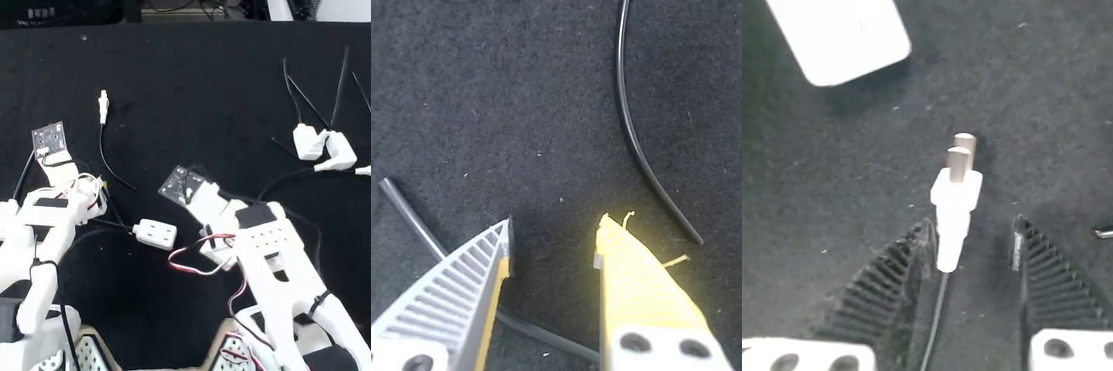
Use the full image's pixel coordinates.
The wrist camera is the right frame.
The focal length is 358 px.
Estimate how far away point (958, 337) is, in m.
0.16
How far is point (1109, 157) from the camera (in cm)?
13.6
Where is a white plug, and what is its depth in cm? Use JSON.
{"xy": [956, 198], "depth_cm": 11.4}
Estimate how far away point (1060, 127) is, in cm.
13.1
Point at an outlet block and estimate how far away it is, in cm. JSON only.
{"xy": [837, 35], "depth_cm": 11.3}
